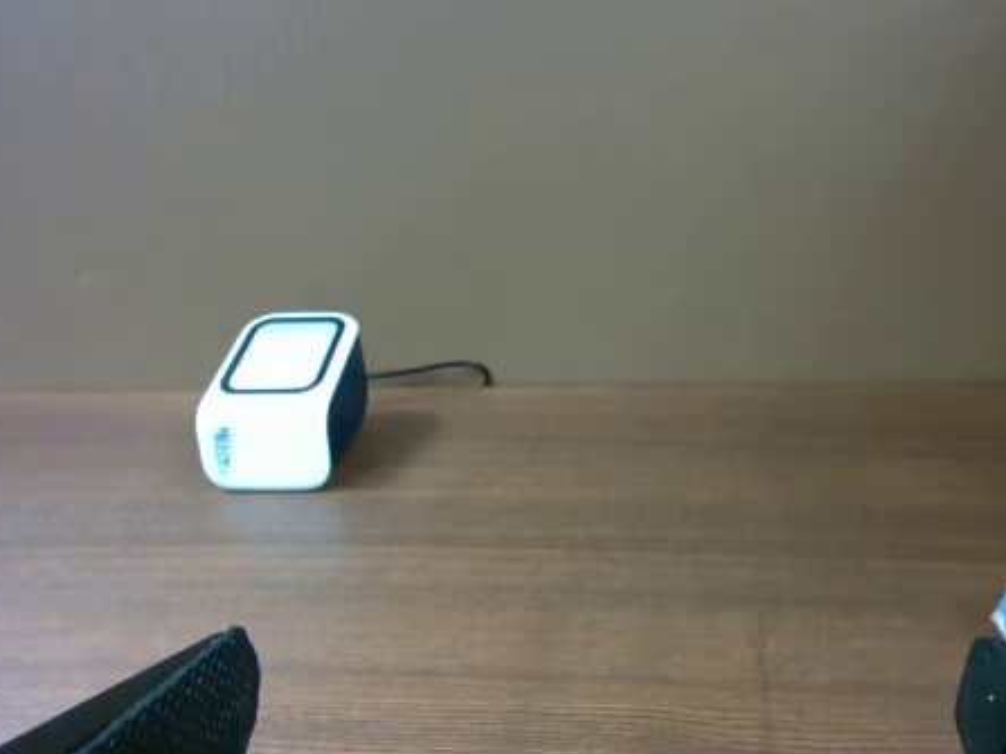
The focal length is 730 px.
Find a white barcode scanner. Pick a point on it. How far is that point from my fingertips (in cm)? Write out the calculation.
Where the fingertips would meet: at (606, 670), depth ≈ 9.5 cm
White barcode scanner: at (286, 395), depth ≈ 48.3 cm
Ahead = object depth − fingertip depth = 48.3 − 9.5 = 38.8 cm
Right of the fingertips ≈ -21.3 cm
Down from the fingertips ≈ -4.0 cm
Total distance = √(ahead² + right² + down²) = √(38.8² + (-21.3)² + (-4.0)²) = 44.4 cm
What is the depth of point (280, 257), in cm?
60.3
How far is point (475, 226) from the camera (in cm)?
58.9
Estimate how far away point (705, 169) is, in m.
0.565
